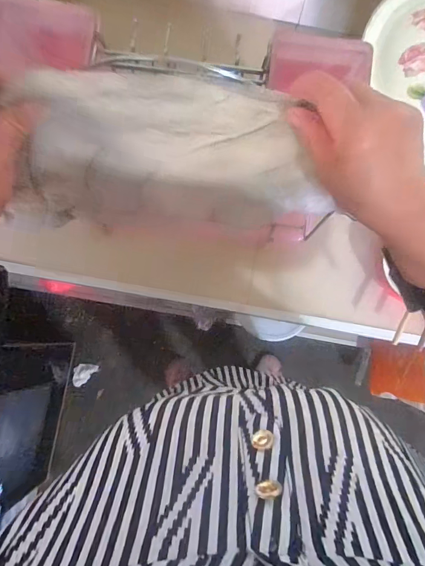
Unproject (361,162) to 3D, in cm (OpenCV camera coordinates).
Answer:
(10.1, -8.2, 25.7)

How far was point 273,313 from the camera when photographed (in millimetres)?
599

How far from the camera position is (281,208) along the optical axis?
384 mm

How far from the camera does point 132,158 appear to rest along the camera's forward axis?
340 millimetres

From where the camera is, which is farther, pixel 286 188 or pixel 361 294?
pixel 361 294

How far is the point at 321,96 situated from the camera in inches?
10.22

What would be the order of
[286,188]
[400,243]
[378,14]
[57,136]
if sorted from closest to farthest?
[400,243] < [57,136] < [286,188] < [378,14]

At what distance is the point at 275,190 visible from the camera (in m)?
0.357

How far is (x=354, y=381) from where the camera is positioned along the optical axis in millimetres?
1323

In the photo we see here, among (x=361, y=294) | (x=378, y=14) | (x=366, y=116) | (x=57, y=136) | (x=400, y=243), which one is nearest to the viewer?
(x=366, y=116)

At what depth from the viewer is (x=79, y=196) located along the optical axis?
0.391 metres

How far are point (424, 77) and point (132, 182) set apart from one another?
36.8 cm

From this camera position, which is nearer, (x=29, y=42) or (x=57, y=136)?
(x=57, y=136)

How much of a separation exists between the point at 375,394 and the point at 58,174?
105.7 cm

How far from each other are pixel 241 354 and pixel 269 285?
74.6 cm

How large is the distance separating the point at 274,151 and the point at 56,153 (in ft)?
0.591

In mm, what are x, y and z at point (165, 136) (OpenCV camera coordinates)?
(-38, -120, 323)

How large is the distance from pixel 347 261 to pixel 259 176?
305 mm

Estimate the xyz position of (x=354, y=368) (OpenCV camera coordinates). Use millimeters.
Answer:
(500, 301, 1331)

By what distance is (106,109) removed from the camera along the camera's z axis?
0.299 meters

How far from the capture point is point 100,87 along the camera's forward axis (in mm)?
288

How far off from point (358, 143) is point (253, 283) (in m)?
0.361

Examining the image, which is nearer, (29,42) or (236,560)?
(236,560)
